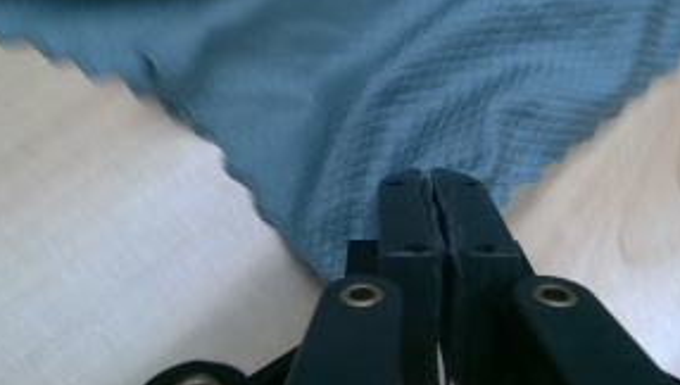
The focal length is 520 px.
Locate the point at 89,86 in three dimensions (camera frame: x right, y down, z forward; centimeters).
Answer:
(-6.7, -2.9, 14.3)

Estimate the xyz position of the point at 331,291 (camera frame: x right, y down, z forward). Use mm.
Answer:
(-1, 14, 72)

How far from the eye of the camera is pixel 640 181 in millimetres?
135

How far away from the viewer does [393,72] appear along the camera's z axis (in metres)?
0.125

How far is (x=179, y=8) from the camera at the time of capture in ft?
0.484

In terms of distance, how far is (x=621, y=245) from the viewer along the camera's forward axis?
0.420ft

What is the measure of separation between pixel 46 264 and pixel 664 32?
185 mm

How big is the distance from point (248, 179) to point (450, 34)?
0.064 metres

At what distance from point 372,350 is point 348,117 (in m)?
0.071

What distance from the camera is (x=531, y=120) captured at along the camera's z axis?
12.6 cm

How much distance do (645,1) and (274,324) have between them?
0.145 m

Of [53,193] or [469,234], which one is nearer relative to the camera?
[469,234]

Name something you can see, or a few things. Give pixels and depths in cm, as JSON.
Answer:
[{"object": "cloth", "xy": [395, 29], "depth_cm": 14.3}]

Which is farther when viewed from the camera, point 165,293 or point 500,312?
point 165,293

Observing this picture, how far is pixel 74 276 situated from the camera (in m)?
0.123

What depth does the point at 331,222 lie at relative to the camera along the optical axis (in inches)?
4.30

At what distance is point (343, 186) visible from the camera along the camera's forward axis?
0.113m

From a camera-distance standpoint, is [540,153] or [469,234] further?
[540,153]
